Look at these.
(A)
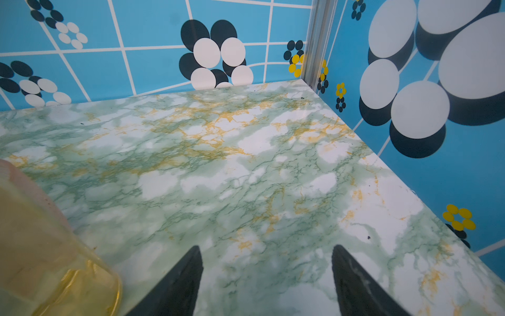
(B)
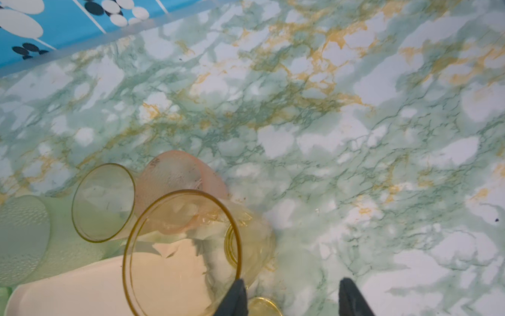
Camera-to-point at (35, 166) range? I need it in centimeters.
41.8 centimetres.
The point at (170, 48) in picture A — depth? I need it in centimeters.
36.7 centimetres.
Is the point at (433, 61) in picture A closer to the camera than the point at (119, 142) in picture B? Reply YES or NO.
YES.
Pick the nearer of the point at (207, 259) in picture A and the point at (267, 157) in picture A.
The point at (207, 259) in picture A.
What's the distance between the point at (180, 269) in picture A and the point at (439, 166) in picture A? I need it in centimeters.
34.8 centimetres.
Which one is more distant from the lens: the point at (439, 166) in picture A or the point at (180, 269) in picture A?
The point at (439, 166) in picture A.
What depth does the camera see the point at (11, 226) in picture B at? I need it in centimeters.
27.7 centimetres.
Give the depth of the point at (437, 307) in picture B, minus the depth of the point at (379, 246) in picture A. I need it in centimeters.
4.3 centimetres.
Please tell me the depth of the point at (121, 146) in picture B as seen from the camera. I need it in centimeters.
38.4 centimetres.
